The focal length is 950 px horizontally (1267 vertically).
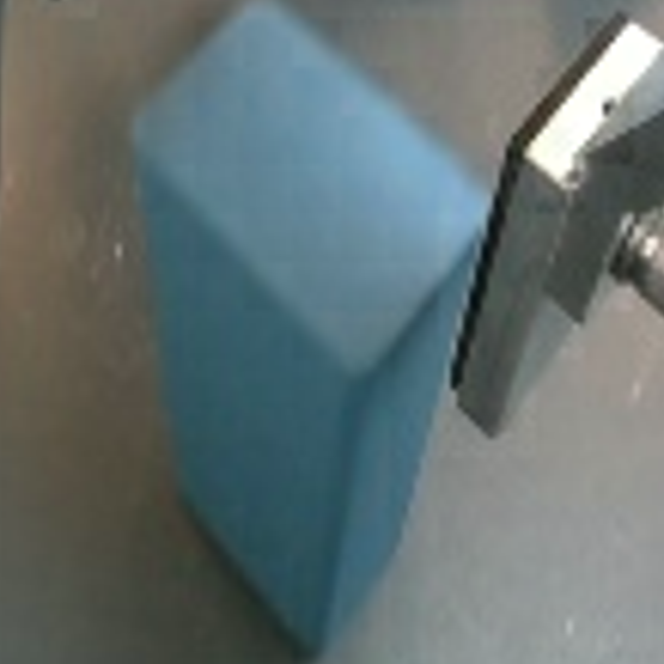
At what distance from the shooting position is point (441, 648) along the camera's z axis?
0.223 metres

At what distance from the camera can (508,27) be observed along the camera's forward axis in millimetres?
301

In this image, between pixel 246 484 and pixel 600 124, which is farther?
pixel 246 484

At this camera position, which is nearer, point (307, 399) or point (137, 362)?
point (307, 399)

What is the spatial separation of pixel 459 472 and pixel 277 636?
2.17 inches

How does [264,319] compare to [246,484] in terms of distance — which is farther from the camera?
[246,484]

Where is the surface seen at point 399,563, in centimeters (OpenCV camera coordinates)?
(1.5, 4.1, 23.0)

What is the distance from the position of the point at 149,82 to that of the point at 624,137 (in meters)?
0.202

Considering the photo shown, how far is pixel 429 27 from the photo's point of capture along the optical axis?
29.9 cm

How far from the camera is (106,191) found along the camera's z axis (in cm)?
26.6

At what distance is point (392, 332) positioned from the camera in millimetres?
137

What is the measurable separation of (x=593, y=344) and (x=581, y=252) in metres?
0.146

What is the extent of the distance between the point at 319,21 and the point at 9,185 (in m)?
0.103

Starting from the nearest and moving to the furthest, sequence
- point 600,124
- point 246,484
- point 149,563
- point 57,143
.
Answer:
1. point 600,124
2. point 246,484
3. point 149,563
4. point 57,143

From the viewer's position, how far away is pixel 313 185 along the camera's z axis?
0.478 feet

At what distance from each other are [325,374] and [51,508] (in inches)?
4.60

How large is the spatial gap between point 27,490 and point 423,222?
130 mm

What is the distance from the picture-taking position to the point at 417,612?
22.5 cm

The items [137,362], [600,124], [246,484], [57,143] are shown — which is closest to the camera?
[600,124]

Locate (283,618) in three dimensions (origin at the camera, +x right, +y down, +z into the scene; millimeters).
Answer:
(-12, 49, 219)

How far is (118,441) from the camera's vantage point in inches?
9.31

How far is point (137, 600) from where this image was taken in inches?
8.71

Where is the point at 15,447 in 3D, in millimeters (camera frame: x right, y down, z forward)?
(-80, 22, 233)
